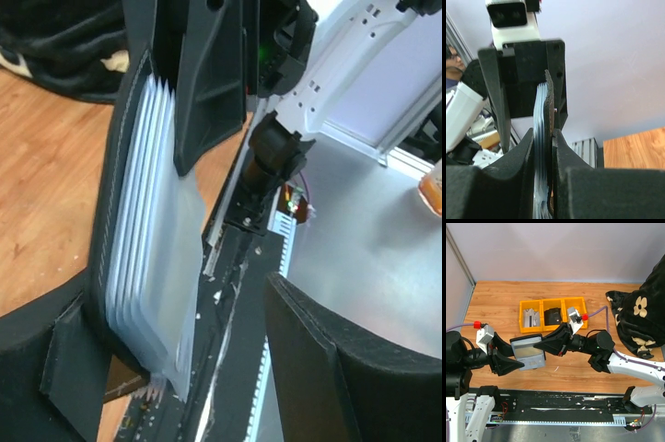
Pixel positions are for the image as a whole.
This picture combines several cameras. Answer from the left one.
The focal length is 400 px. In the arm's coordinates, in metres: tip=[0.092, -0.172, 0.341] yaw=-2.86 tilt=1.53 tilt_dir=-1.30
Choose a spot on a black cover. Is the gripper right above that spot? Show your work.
Black cover: pixel (114, 184)
Where the gripper would land: (100, 431)
Offset right in the image ≈ -0.035 m (measured in the arm's xy plane; from this camera angle, the point appears right of the landing spot)
Offset up in the image ≈ 0.002 m
Image right, in the arm's axes = (cos(yaw), sin(yaw)) = (cos(-2.86), sin(-2.86)) = (-0.961, -0.278)
Image up, in the arm's axes = (-sin(yaw), cos(yaw)) = (0.278, -0.961)
Move = offset right × image right + offset up × image up = -0.035 × (-0.961, -0.278) + 0.002 × (0.278, -0.961) = (0.034, 0.008) m
Target = tip + move = (0.092, -0.172) + (0.034, 0.008) = (0.126, -0.164) m
Length of the move = √(0.034² + 0.008²) = 0.035 m
Lined up (within 0.02 m)? 0.035 ≥ 0.02, so no
